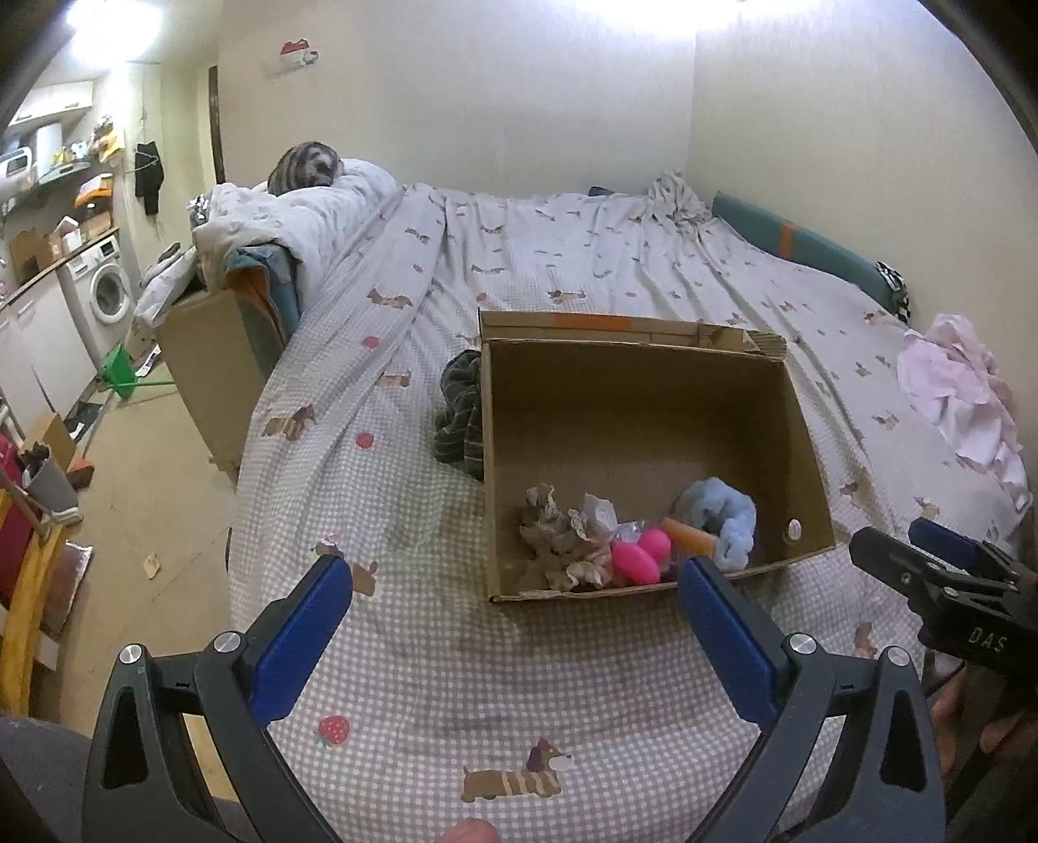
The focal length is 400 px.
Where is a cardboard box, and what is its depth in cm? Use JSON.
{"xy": [628, 411], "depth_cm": 39.6}
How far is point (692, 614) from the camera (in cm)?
9.6
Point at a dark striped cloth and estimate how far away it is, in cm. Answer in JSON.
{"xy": [459, 425], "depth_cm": 39.4}
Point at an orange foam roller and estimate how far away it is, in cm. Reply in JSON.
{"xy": [686, 537], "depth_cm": 29.6}
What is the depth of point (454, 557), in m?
0.33
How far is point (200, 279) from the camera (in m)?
0.59
